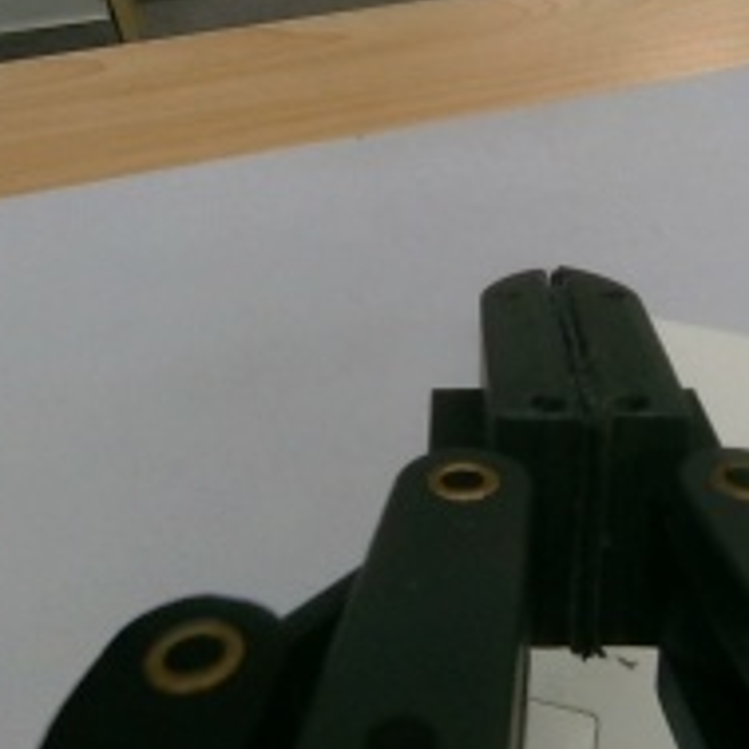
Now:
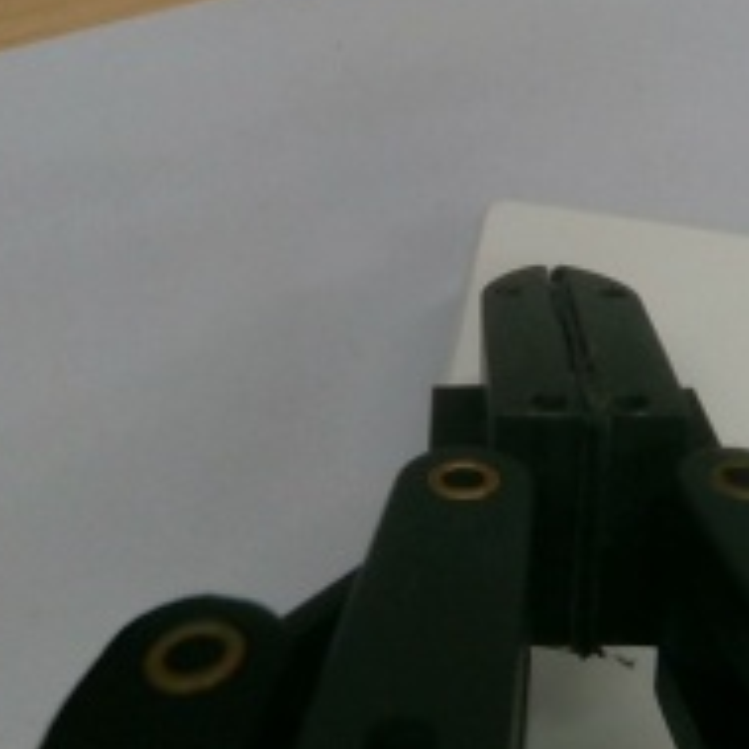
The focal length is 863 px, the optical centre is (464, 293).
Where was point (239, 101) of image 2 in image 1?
[340, 220]
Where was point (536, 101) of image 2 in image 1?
[575, 234]
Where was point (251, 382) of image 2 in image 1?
[345, 432]
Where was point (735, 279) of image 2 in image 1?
[728, 364]
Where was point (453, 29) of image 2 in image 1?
[510, 177]
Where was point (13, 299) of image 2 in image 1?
[158, 358]
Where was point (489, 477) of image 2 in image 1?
on the gripper
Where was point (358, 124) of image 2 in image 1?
[433, 244]
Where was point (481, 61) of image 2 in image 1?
[531, 202]
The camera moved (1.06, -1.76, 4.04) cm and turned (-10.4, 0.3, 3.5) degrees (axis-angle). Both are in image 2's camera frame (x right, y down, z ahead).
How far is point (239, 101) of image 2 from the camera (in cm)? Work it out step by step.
In image 1: (340, 220)
Lens distortion: small
Corrected for the turn = (340, 220) rotated by (10.4, -0.3, -3.5) degrees = (322, 66)
Disparity in x = 322 - 239 = 83 px
Pixels from centre = 322 - 464 = -142 px
Depth = (focal length * move right - pixels from centre * move ahead) / disparity = (863 * 1.06 - (-142) * 4.04) / 83 = (914.78 - (-573.68)) / 83 = 1488.46 / 83 = 17.9 cm
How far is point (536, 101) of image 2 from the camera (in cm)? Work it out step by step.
In image 1: (575, 234)
Lens distortion: small
Corrected for the turn = (575, 234) rotated by (10.4, -0.3, -3.5) degrees = (565, 66)
Disparity in y = 66 - 101 = -35 px
Pixels from centre = 66 - 293 = -227 px
Depth = (focal length * move down - pixels from centre * move ahead) / disparity = (863 * (-1.76) - (-227) * 4.04) / (-35) = (-1518.88 - (-917.08)) / (-35) = -601.8 / (-35) = 17.2 cm
